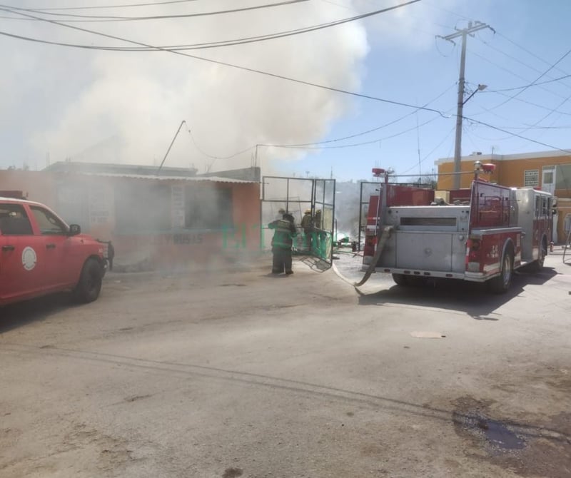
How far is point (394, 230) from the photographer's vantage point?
8.39 metres

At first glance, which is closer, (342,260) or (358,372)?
(358,372)

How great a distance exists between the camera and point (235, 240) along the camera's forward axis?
13.7m

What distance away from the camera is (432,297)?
8.31 metres

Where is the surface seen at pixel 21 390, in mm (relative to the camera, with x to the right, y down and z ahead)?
(-2213, 1269, 3781)

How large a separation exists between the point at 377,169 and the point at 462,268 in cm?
257

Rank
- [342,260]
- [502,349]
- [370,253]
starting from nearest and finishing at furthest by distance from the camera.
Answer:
[502,349] < [370,253] < [342,260]

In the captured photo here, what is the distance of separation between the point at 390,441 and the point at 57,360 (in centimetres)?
336

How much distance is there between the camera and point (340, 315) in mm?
6762

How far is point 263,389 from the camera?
384cm

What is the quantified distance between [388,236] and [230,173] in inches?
459

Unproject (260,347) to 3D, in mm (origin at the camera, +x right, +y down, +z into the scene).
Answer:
(-276, 1212, 5066)

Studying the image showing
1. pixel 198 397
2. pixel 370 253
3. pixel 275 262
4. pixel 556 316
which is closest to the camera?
pixel 198 397

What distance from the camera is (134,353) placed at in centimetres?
477

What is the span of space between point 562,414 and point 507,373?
2.99ft

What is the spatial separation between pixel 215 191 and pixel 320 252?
11.8 ft

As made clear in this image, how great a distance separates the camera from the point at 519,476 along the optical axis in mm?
2660

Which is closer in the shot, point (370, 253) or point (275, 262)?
point (370, 253)

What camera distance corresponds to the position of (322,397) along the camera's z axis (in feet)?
12.1

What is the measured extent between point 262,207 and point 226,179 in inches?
57.3

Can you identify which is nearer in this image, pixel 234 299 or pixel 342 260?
pixel 234 299

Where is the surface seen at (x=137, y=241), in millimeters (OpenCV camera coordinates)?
(-3856, 65, 11766)

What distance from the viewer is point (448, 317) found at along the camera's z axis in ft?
22.2
